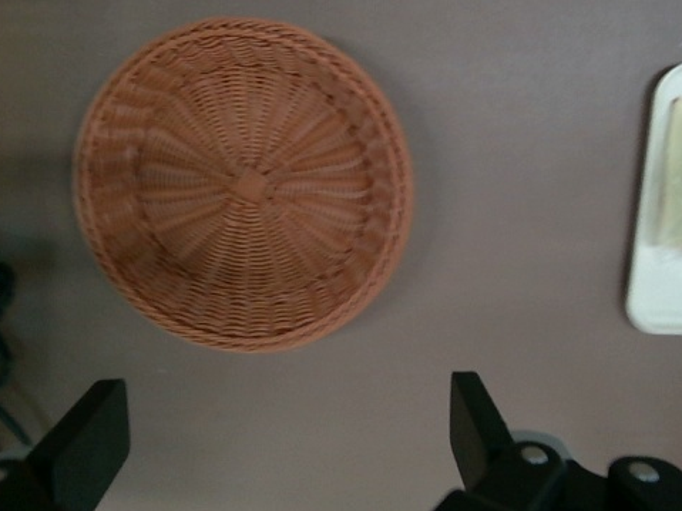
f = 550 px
Width across the round reddish-brown wicker basket @ (245, 168), please. (Unit: millimetres) Tell me briefly. -> Something like 292 mm.
I want to know how far the round reddish-brown wicker basket @ (245, 168) is from the camera. (Unit: millimetres) Tell me briefly. -> Estimated at 519 mm.
